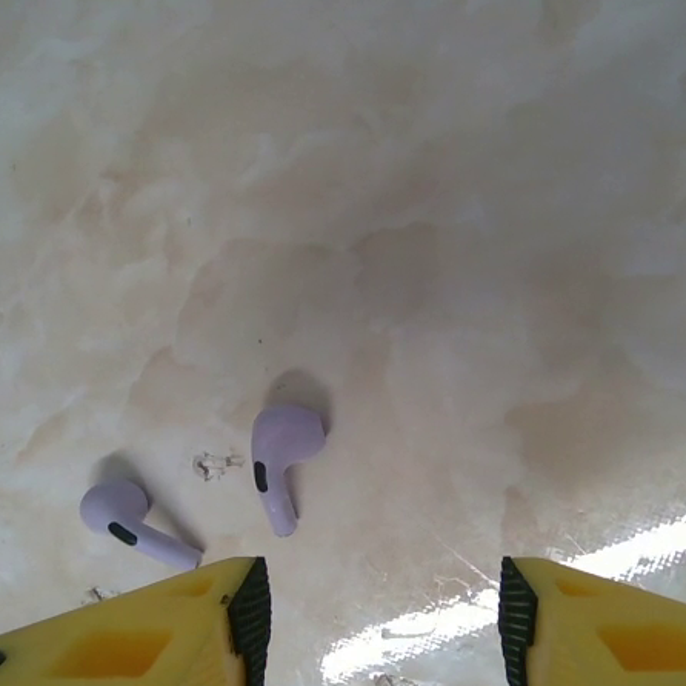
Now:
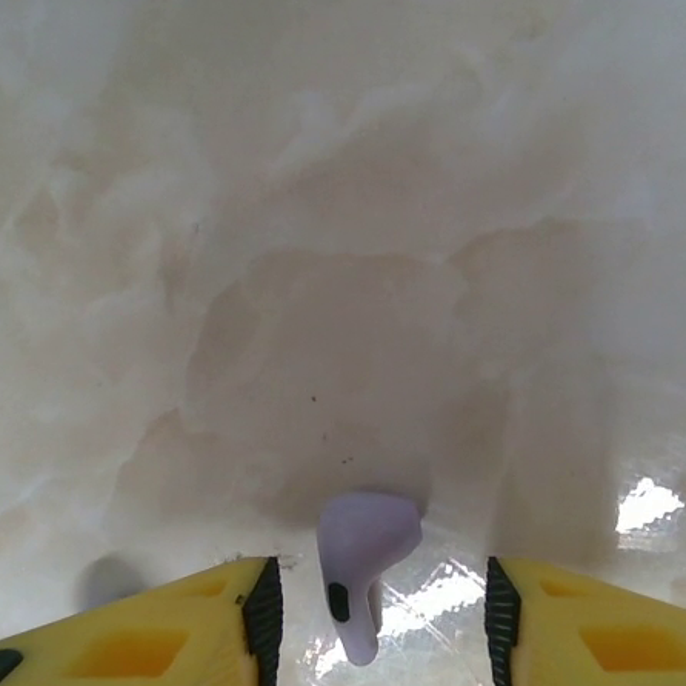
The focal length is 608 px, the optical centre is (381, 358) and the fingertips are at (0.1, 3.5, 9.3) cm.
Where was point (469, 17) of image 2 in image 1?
[366, 89]
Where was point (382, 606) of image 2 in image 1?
[301, 494]
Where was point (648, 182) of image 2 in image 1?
[479, 198]
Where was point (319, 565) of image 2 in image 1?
[251, 453]
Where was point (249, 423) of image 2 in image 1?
[217, 357]
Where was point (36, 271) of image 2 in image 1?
[86, 247]
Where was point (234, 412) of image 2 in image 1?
[208, 349]
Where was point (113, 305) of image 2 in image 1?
[133, 271]
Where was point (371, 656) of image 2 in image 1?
[291, 528]
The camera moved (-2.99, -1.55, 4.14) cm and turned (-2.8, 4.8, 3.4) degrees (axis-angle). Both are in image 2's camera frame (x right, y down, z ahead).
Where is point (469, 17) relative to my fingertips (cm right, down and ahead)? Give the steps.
In image 1: (366, 89)
Lens distortion: small
Without the rotation = (366, 89) rotated by (2.8, -4.8, -3.4) degrees = (297, 54)
Parallax in x = 297 - 469 = -172 px
Pixels from centre = 297 - 381 = -84 px
Depth = (focal length × move right - pixels from centre × move ahead) / parallax = (608 × (-2.99) - (-84) × 4.14) / (-172) = (-1817.92 - (-347.76)) / (-172) = -1470.16 / (-172) = 8.5 cm
Right of the camera = (x - centre x) × depth / focal length = (469 - 381) × 8.5 / 608 = 1.2 cm
Down from the camera = (y - centre y) × depth / focal length = (17 - 358) × 8.5 / 608 = -4.8 cm
From the fingertips = (right, down, depth) - fingertips = (1.2, -4.8, 8.5) - (0.1, 3.5, 9.3) = (1.1, -8.3, -0.8) cm
Between the fingers? no
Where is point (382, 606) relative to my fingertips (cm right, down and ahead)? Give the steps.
In image 1: (301, 494)
Lens distortion: small
Without the rotation = (301, 494) rotated by (2.8, -4.8, -3.4) degrees = (257, 471)
Parallax in y = 471 - 606 = -135 px
Pixels from centre = 471 - 358 = 113 px
Depth = (focal length × move down - pixels from centre × move ahead) / parallax = (608 × (-1.55) - 113 × 4.14) / (-135) = (-942.4 - 467.82) / (-135) = -1410.22 / (-135) = 10.4 cm
Right of the camera = (x - centre x) × depth / focal length = (382 - 381) × 10.4 / 608 = 0.0 cm
Down from the camera = (y - centre y) × depth / focal length = (606 - 358) × 10.4 / 608 = 4.2 cm
From the fingertips = (right, down, depth) - fingertips = (0.0, 4.2, 10.4) - (0.1, 3.5, 9.3) = (-0.1, 0.7, 1.1) cm
Between the fingers? maybe
